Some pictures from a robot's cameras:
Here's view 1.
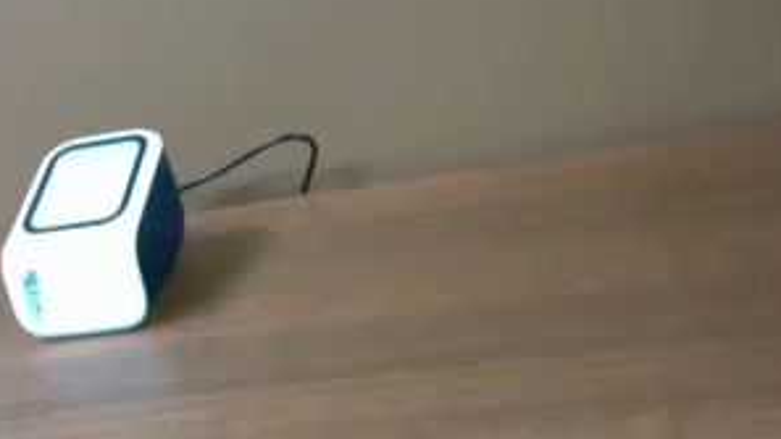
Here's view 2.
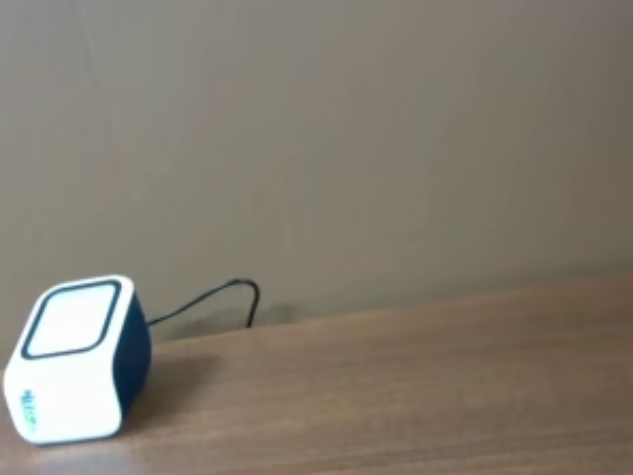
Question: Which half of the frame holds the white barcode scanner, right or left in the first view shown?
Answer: Left.

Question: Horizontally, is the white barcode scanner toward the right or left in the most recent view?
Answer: Left.

